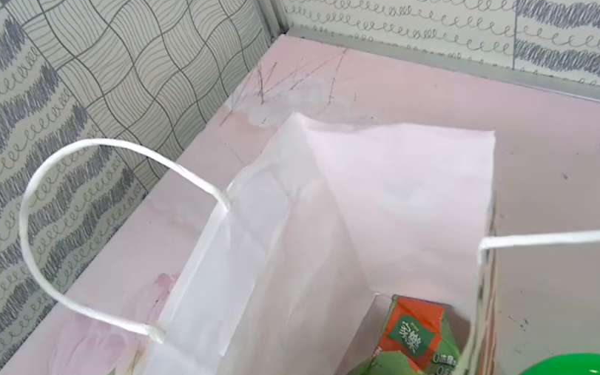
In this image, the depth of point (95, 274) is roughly twenty-five inches.
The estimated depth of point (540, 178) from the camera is twenty-one inches.
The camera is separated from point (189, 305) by ten inches.
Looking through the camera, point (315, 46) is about thirty-one inches away.
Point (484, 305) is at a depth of nine inches.
